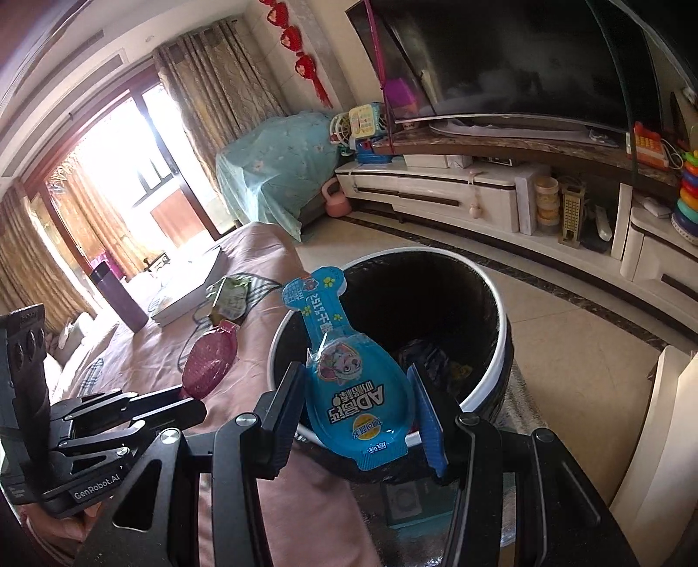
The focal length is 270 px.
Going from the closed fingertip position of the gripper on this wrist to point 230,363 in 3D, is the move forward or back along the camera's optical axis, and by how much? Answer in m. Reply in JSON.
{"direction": "forward", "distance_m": 0.029}

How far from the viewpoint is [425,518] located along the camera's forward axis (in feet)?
0.822

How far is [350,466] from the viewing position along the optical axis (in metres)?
0.153

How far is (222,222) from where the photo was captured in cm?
239.6

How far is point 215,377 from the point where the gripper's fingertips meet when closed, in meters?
0.093

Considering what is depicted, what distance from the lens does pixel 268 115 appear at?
2004 millimetres

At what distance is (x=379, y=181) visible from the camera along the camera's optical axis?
4.179 feet

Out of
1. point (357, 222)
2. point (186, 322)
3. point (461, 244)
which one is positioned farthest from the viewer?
point (357, 222)

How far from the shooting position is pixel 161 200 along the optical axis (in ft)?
9.357

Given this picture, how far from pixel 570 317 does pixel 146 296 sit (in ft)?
4.292

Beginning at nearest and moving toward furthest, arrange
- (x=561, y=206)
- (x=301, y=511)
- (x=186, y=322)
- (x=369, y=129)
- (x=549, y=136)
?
(x=301, y=511) < (x=186, y=322) < (x=549, y=136) < (x=561, y=206) < (x=369, y=129)

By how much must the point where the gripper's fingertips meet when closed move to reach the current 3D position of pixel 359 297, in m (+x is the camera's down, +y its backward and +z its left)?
(-0.038, -0.166, -0.004)

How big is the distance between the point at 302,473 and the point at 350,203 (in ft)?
5.566

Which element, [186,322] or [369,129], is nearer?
[186,322]

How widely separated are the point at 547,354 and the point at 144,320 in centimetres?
105.0

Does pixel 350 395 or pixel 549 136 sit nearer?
pixel 350 395

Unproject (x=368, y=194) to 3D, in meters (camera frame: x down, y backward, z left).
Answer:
(-0.585, -1.427, -0.079)

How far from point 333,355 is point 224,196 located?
94.48 inches

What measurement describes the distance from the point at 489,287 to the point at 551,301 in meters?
0.722

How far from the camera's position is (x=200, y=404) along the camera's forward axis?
0.469ft

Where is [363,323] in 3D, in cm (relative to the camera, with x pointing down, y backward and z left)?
(2.7, -30.3, -1.0)

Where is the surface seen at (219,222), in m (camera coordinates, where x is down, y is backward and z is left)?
(-0.775, -2.387, 1.366)

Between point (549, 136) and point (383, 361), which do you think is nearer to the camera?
point (383, 361)

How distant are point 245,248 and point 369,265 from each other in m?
0.364

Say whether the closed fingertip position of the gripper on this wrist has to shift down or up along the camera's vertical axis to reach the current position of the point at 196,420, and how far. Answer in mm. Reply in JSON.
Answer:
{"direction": "down", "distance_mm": 42}

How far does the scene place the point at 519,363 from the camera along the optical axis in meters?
0.607

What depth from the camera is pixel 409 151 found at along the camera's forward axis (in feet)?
3.270
